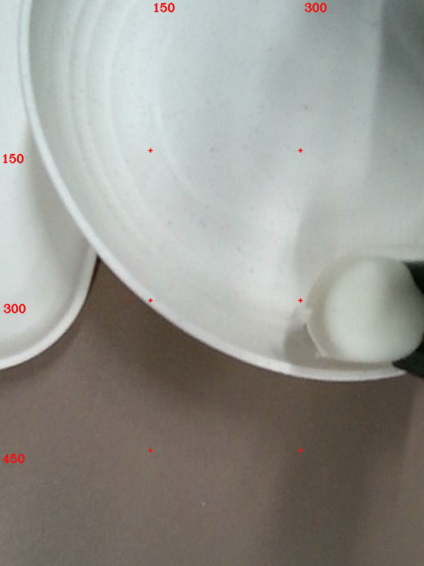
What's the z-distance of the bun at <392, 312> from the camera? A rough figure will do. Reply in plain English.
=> In camera coordinates, the bun at <392, 312> has a depth of 140 mm.
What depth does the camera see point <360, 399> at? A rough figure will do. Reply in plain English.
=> The camera depth at point <360, 399> is 205 mm.
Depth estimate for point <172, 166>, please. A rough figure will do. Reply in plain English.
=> Looking through the camera, point <172, 166> is about 196 mm away.
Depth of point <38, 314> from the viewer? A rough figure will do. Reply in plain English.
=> The range from the camera to point <38, 314> is 183 mm.
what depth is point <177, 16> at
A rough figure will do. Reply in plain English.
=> In this image, the depth of point <177, 16> is roughly 205 mm.
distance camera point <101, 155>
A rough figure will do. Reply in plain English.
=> Point <101, 155> appears at a camera distance of 182 mm.
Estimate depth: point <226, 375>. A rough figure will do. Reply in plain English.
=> From the viewpoint of this photo, point <226, 375> is 196 mm away.
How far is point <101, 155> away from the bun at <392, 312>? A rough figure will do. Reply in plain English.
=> Going straight from point <101, 155> to the bun at <392, 312> covers 105 mm.
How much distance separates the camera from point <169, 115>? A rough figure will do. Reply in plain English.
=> The camera depth at point <169, 115> is 200 mm.
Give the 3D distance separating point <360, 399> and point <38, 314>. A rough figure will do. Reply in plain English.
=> Point <38, 314> lies at a distance from point <360, 399> of about 120 mm.
